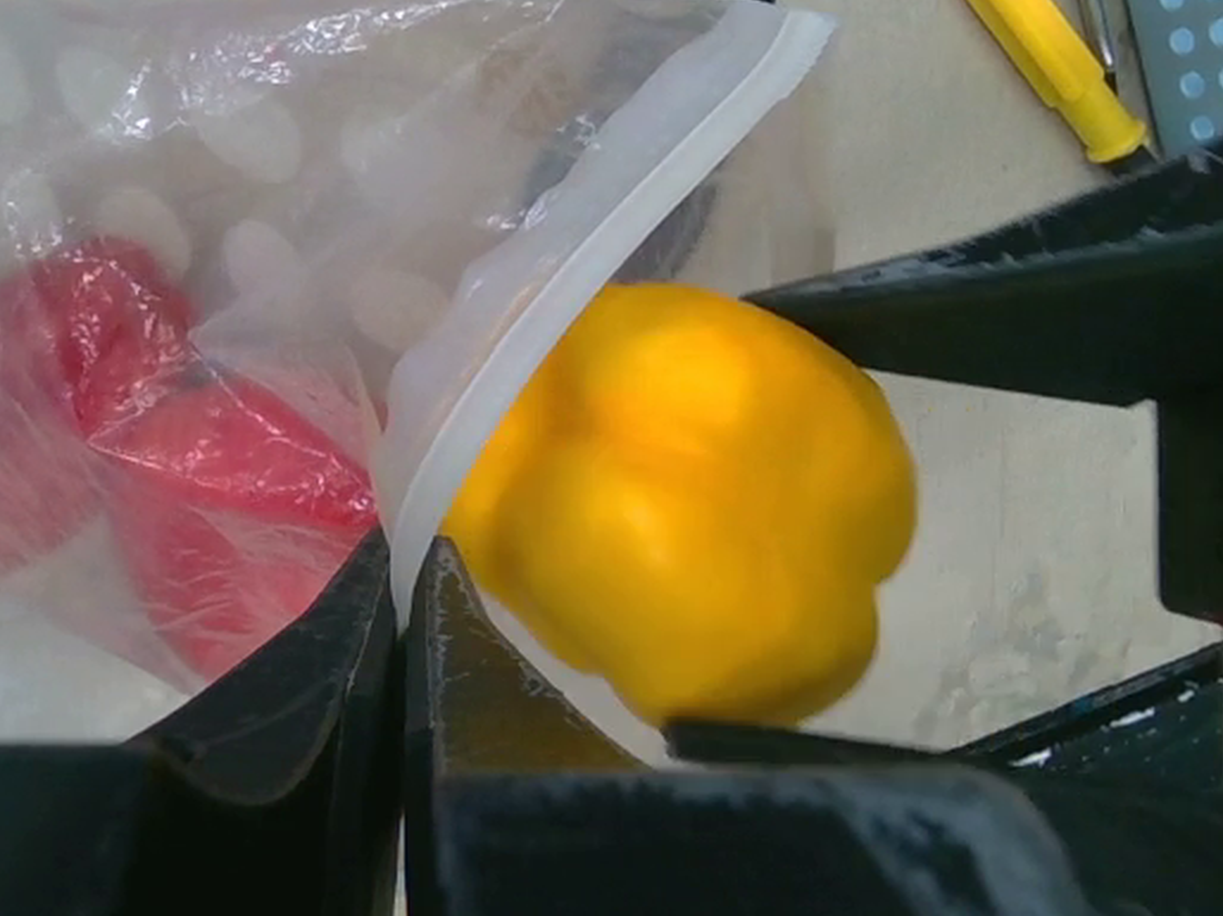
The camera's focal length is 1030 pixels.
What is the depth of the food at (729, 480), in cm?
16.0
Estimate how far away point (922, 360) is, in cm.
17.8
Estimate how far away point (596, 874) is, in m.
0.030
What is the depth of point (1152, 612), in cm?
39.2
